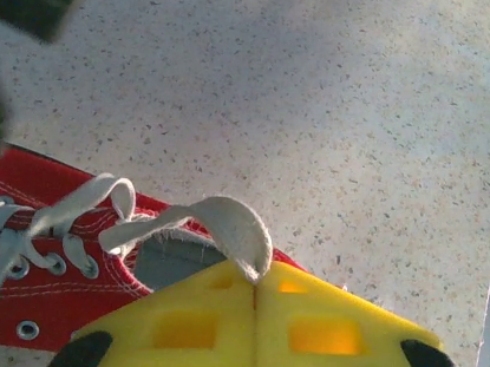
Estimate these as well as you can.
Horizontal alignment with the shoe at (47,277) requires moving which way, left or right?
Answer: Should be left.
